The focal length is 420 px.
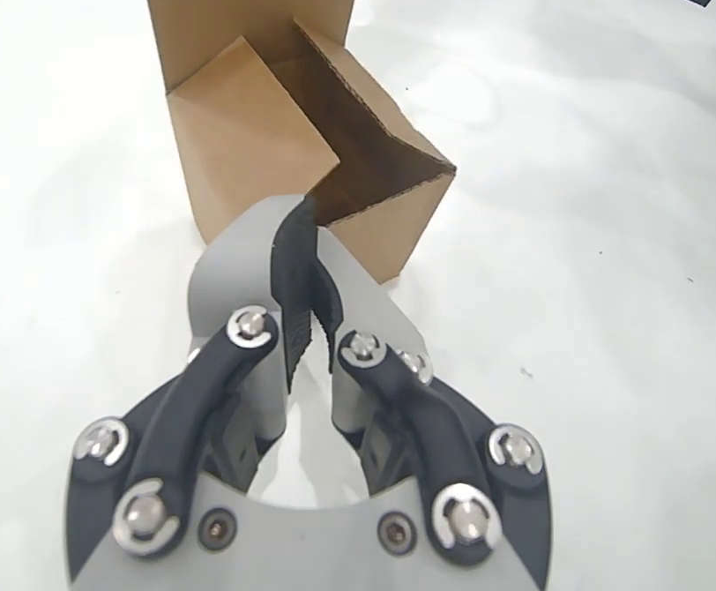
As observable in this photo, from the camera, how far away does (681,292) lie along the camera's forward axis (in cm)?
25.1

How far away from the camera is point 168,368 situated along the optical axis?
0.181 metres

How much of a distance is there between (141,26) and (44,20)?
7.4 centimetres

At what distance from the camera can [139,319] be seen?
0.187 meters

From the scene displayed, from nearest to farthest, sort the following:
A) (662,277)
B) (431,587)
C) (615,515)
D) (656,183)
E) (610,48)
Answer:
(431,587) < (615,515) < (662,277) < (656,183) < (610,48)

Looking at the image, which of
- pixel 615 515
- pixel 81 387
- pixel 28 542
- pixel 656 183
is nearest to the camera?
pixel 28 542

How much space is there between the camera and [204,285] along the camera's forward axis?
0.089m

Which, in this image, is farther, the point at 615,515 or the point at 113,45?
the point at 113,45

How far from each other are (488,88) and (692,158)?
0.502 feet

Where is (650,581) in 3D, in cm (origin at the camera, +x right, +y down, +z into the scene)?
(11.5, 11.2, 18.2)

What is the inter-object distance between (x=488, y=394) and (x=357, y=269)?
0.401 feet

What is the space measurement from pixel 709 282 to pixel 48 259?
36.4cm

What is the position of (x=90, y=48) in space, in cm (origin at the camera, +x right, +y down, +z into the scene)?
(-19.1, -17.5, 25.6)

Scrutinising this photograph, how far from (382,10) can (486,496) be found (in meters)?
0.377

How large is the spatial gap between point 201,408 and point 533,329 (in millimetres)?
188

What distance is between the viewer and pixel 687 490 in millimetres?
202

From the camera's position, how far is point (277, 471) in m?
0.172

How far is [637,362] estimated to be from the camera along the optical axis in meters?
0.226

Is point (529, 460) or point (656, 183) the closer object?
point (529, 460)

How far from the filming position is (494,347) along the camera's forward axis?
21.4cm

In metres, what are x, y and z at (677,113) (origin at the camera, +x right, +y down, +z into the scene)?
(0.252, -0.141, 0.331)

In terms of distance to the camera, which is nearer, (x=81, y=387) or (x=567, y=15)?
(x=81, y=387)

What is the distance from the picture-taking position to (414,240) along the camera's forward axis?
0.188 meters
